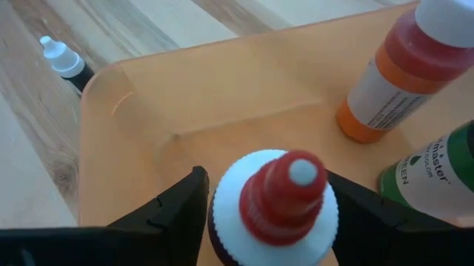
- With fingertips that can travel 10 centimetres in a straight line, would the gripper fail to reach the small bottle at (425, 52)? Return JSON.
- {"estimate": false}
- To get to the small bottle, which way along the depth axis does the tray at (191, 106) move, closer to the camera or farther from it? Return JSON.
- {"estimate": "closer"}
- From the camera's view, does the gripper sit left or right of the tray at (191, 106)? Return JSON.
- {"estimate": "right"}
